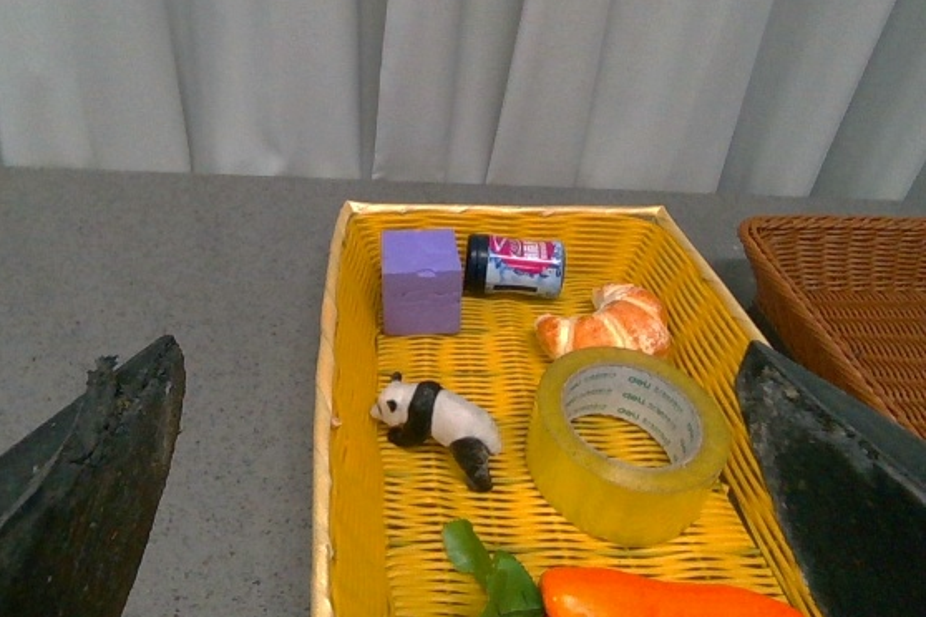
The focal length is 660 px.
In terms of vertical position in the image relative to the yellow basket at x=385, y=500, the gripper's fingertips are further up.
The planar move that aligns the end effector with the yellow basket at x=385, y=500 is 1 inch to the left and 10 inches down.
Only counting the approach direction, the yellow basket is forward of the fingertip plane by 7 inches.
